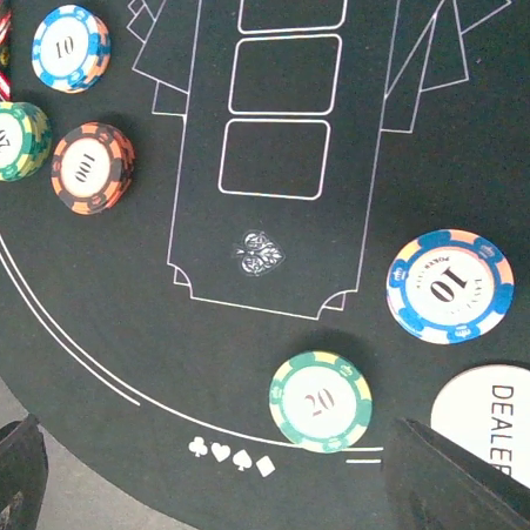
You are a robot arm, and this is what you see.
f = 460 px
> Tapping the blue-and-white chip at (449, 284) on its left edge sends it which way, toward the centre or away from the centre of the image?
Away from the centre.
> Which way should the camera turn, left or right, for the blue-and-white chip at (449, 284) to leave the frame before whatever is at the centre of the current view does?
Left.
> Which gripper side, right or left, should face away from the green-rimmed chip at (319, 394) for a sideways push, as the camera sees it?
Left.
> Would it be wrong to say the gripper is to the left of the green-rimmed chip at (319, 394) in the wrist camera image?
No.
